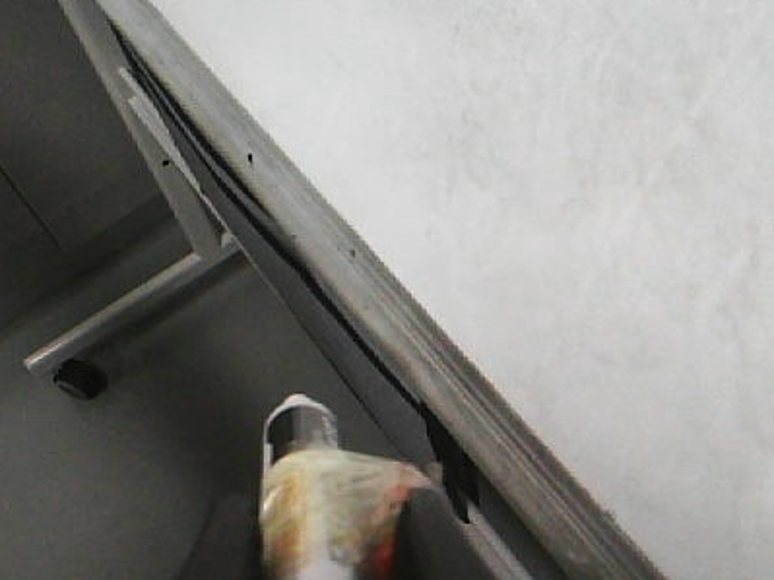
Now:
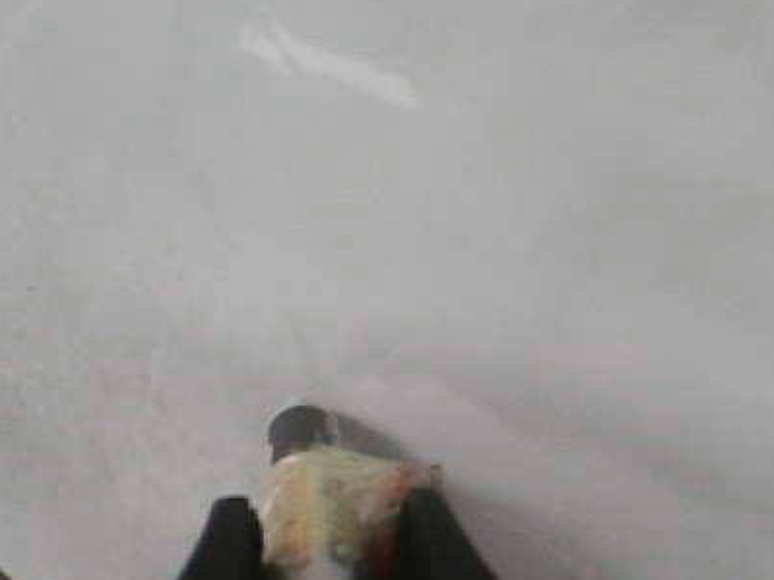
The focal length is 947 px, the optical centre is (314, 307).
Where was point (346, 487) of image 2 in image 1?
moved
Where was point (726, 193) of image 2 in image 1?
out of view
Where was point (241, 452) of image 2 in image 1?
out of view
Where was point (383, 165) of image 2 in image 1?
out of view
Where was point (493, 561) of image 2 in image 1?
out of view
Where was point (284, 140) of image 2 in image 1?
out of view
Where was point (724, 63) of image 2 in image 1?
out of view
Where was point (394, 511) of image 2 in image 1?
on the gripper
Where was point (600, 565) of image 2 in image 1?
out of view
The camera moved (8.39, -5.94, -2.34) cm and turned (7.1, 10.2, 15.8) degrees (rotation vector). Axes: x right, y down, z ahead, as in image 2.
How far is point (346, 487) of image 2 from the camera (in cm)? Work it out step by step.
In image 1: it moved, so can't triangulate
Depth by eye ≈ 11.3 cm
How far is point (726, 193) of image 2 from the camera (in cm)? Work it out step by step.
In image 1: out of view, so can't triangulate
Depth by eye ≈ 18.0 cm
